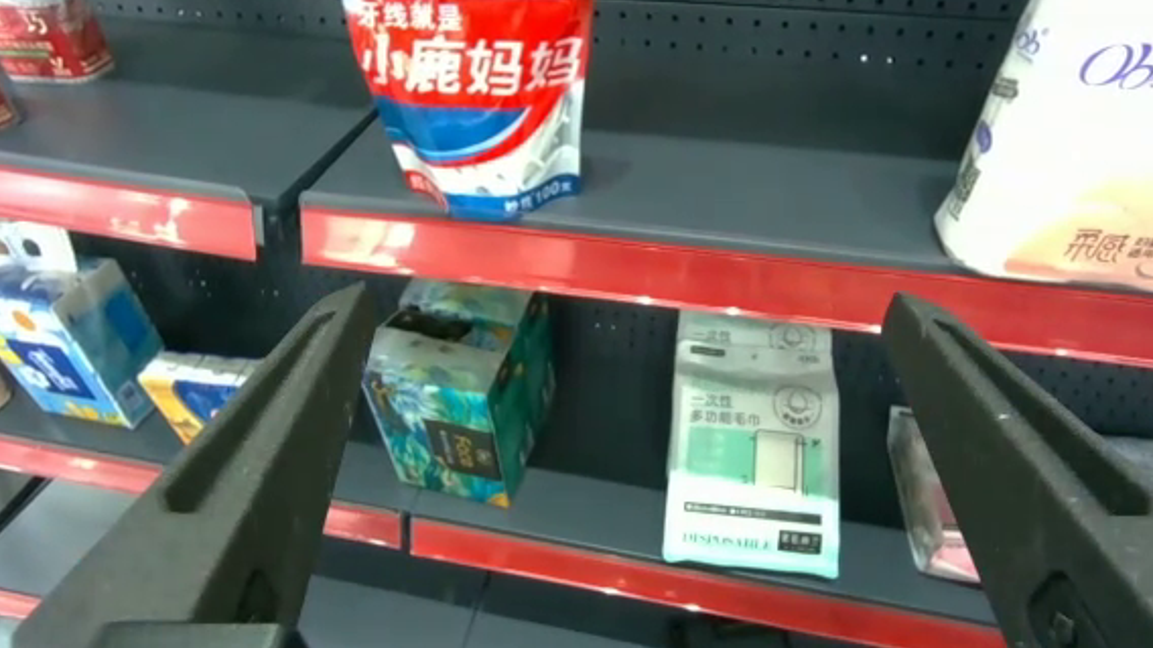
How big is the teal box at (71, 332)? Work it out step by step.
Real size ≈ 15.5 cm
Edge pixels: (16, 379), (127, 287)
Size in the image = √((127 − 16)² + (379 − 287)²) = 144 px
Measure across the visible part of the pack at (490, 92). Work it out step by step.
Real size ≈ 12.3 cm
Edge pixels: (372, 92), (583, 92)
Size in the image = 583 − 372 = 211 px
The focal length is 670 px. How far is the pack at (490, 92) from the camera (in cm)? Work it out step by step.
Distance = focal length × real size / size in the image = 670 × 12.3 / 211 = 39.1 cm
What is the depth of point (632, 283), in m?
0.41
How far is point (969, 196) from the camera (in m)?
0.37
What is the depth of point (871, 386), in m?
0.79
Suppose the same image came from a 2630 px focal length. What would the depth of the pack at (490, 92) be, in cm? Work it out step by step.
Distance = focal length × real size / size in the image = 2630 × 12.3 / 211 = 153.3 cm
